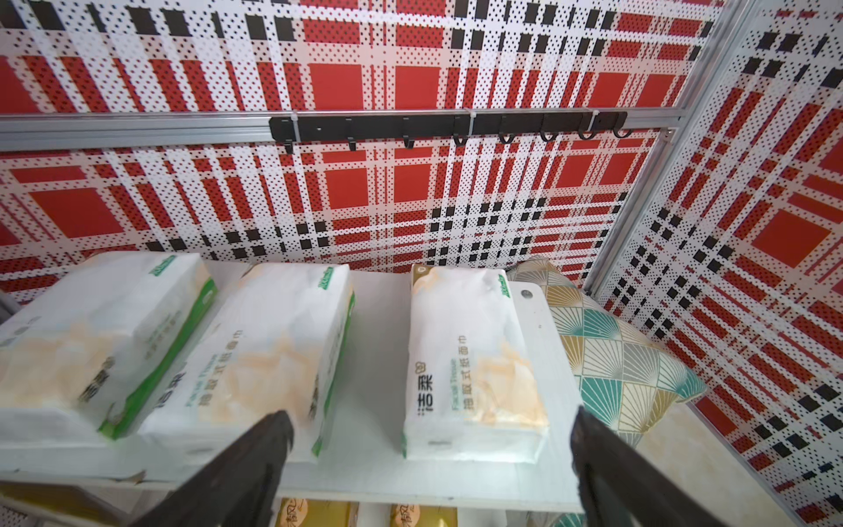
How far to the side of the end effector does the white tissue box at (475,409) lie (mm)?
Around 30 mm to the right.
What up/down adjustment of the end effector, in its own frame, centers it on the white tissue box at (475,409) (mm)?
Shift 67 mm down.
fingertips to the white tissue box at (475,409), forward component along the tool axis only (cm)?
Something like 5.8 cm.
